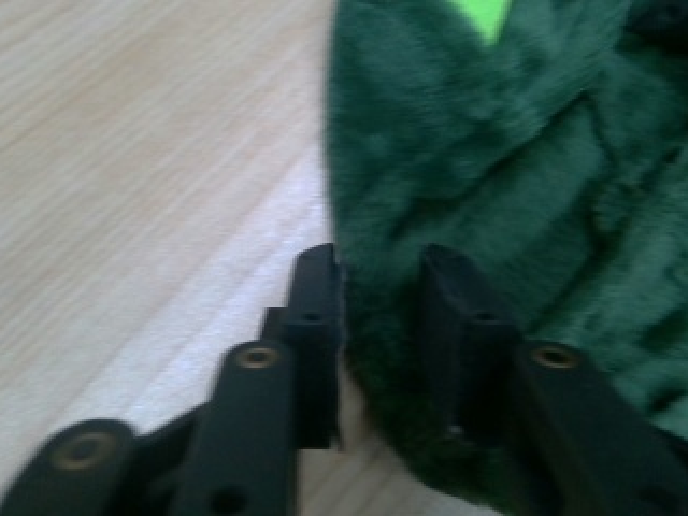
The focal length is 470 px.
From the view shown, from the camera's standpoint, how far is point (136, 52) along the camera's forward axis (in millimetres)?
120

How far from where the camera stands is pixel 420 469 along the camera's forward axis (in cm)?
9.1

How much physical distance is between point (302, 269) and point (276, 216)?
30mm

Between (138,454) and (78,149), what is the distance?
86 mm

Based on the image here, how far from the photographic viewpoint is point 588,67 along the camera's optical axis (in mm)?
108

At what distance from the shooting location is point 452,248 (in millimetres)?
101

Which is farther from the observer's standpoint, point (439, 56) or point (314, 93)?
point (314, 93)

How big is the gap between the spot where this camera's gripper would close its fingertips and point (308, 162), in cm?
3.5

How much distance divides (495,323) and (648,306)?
0.159 ft

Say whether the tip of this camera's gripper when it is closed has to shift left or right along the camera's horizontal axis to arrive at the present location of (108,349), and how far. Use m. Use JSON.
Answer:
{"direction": "left", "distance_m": 0.061}

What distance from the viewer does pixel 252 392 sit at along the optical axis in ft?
0.207

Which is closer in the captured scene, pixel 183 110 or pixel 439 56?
pixel 439 56

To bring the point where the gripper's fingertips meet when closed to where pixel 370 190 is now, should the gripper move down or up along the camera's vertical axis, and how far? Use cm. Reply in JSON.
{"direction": "up", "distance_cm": 2.2}

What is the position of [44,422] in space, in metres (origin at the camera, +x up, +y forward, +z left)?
(-0.037, 0.101, 0.067)

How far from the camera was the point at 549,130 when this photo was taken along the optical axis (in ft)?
0.355

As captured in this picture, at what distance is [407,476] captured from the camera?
0.326 ft

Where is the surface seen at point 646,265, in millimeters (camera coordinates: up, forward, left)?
(-2, 99, -63)

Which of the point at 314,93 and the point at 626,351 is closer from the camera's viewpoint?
the point at 626,351

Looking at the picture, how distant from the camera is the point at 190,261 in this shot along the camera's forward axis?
0.111 metres

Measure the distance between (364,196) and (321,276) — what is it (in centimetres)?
2.3

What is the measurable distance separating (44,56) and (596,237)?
5.58 inches

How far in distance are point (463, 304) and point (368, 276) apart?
2.5 centimetres

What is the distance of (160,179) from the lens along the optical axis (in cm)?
11.4

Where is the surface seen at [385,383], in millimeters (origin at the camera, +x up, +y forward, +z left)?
(-25, 92, -8)

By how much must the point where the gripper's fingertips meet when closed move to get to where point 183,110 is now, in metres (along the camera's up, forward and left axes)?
(0.045, 0.004, 0.047)
